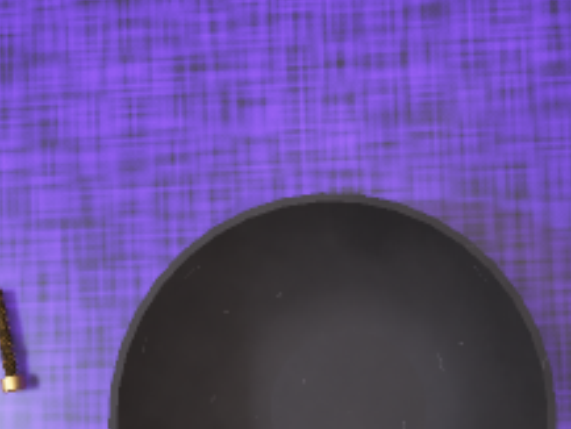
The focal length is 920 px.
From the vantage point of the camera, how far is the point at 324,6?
0.394 m

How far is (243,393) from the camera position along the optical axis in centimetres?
36.9

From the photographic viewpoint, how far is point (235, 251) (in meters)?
0.343

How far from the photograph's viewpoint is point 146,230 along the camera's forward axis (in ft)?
1.292

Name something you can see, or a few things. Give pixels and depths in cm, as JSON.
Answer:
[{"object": "bowl", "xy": [332, 419], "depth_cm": 36.2}, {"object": "bolt", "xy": [6, 343], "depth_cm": 39.1}]

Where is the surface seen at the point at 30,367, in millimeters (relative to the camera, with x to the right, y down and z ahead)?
(-104, 64, 394)

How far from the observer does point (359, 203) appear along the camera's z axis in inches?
12.69

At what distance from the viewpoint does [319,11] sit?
39.4cm

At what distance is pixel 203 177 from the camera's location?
15.46 inches

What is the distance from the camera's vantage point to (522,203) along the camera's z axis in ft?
1.200
